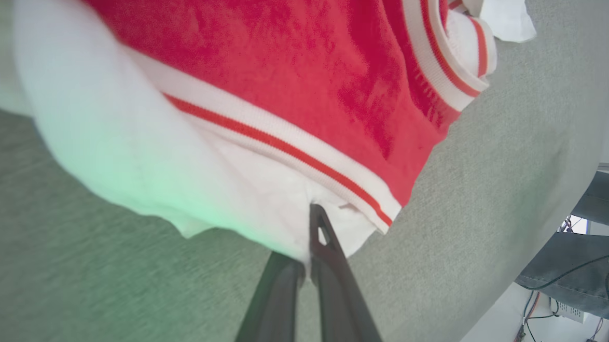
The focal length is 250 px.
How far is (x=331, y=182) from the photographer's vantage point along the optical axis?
0.341ft

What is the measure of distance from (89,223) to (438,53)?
0.483 feet

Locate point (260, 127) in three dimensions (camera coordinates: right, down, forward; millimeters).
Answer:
(-16, -15, 92)

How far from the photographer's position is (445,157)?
0.532ft

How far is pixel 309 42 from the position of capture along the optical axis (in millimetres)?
96

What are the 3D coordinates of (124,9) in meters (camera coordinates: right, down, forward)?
(-0.049, -0.044, 0.070)

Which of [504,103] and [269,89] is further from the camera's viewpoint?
[504,103]

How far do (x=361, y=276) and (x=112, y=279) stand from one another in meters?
0.11

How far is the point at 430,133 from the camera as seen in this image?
132 mm

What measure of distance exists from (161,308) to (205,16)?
0.10 meters

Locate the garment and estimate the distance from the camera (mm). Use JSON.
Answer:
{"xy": [291, 67], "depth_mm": 94}

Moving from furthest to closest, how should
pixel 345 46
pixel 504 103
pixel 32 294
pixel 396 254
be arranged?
1. pixel 504 103
2. pixel 396 254
3. pixel 345 46
4. pixel 32 294

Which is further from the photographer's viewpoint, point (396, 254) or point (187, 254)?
point (396, 254)

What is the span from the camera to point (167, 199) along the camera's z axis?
77mm

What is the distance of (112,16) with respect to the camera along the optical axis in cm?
6.9

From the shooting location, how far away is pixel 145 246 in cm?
8.1

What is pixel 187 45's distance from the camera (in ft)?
0.26
